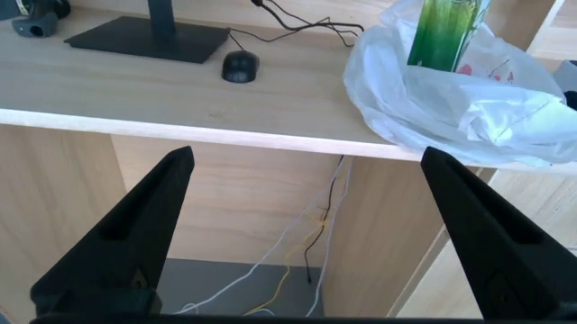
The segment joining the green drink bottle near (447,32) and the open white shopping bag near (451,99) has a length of 11.7 centimeters.
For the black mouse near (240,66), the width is 4.8 centimeters.
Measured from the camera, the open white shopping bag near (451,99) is 25.0 centimeters away.
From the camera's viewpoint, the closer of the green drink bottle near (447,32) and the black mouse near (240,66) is the green drink bottle.
